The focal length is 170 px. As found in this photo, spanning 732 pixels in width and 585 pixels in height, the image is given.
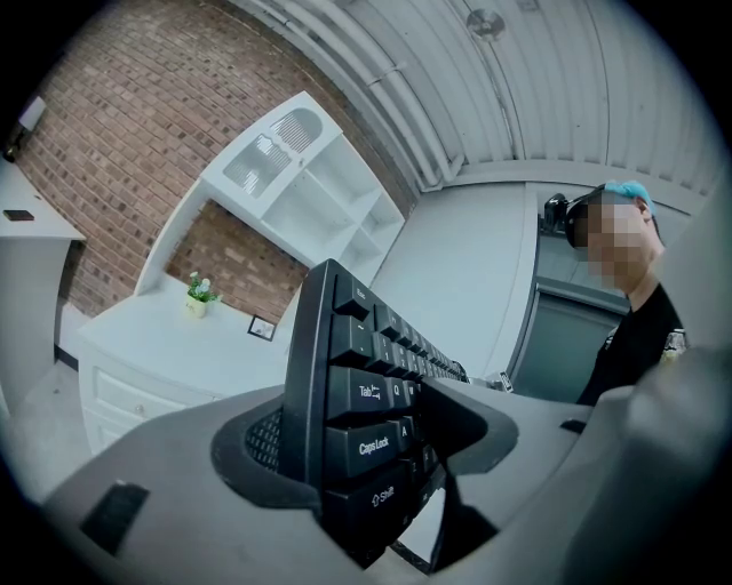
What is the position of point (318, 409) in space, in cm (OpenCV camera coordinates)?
(-2.0, 4.9, 6.3)

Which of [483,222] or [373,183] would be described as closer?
[373,183]

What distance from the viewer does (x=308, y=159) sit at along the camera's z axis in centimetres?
65.3

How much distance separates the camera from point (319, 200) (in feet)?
2.848

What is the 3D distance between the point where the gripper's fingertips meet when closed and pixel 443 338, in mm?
994

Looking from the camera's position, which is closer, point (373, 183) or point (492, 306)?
point (492, 306)

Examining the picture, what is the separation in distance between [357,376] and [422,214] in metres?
1.816

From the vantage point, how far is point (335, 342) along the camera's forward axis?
0.082m

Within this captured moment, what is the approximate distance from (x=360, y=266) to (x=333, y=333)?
44.13 inches

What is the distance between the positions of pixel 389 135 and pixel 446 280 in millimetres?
1357

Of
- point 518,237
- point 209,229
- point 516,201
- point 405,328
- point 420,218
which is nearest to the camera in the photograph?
point 405,328

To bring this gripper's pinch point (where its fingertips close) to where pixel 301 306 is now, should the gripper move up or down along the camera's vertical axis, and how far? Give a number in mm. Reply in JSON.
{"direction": "up", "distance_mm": 45}

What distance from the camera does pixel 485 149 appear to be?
110.0 centimetres

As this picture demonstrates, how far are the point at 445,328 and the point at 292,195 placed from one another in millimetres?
1202

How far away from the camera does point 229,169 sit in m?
0.473

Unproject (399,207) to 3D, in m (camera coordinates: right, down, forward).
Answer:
(0.329, -0.833, 1.556)

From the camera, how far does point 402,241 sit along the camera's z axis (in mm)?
1573

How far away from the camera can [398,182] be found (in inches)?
58.34

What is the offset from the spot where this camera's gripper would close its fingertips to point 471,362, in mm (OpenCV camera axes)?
(561, 323, 696)

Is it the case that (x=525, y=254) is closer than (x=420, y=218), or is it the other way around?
(x=525, y=254)

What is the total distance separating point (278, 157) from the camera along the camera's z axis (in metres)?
0.578

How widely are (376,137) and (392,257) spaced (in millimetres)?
1102

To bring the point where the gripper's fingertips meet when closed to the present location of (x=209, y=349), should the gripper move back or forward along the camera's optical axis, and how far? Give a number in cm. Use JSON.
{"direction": "forward", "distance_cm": 47.2}

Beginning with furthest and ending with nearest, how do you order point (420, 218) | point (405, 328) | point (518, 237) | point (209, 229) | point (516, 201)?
point (420, 218) > point (516, 201) > point (518, 237) > point (209, 229) > point (405, 328)

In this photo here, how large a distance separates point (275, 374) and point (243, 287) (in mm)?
545

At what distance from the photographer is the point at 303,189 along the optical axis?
0.823m

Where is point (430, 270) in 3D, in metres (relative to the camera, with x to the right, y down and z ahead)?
(0.487, -0.172, 1.246)
